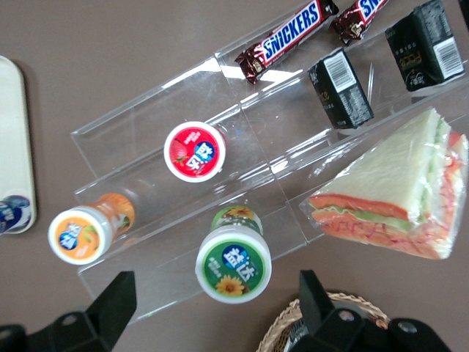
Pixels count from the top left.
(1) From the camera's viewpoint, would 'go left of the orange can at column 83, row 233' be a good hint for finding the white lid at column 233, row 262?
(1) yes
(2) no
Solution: (2) no
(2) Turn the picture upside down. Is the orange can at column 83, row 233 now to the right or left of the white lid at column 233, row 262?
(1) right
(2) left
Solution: (1) right
